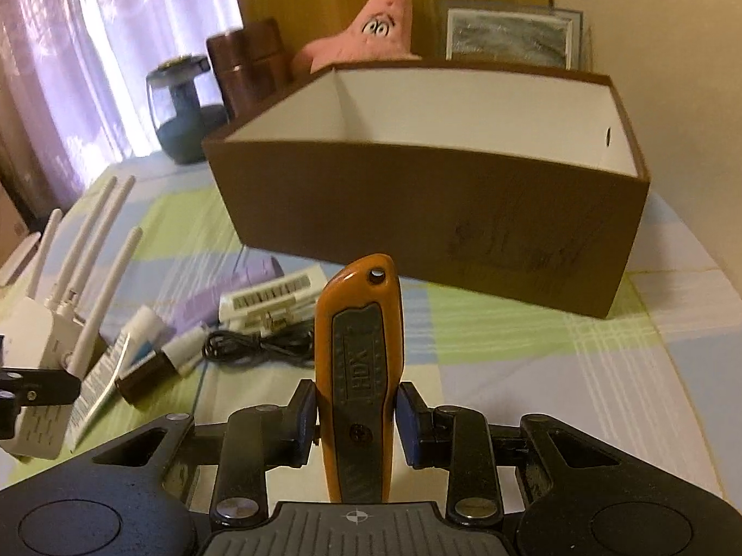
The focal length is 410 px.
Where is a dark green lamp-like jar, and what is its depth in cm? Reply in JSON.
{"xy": [184, 108], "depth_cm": 54.6}
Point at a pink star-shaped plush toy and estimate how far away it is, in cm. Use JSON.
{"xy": [385, 32], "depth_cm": 48.3}
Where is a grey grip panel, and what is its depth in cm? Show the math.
Location: (357, 353)
Endpoints: (332, 403), (384, 403)
Size in pixels = 384 - 332 = 52 px
Actual size ≈ 1.6 cm
Depth = focal length · actual size / size in pixels = 410 · 1.6 / 52 = 12.6 cm
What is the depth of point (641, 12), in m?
0.287
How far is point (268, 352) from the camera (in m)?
0.284
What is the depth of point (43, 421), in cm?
15.7
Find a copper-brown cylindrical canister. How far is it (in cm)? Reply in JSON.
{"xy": [249, 64], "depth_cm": 48.4}
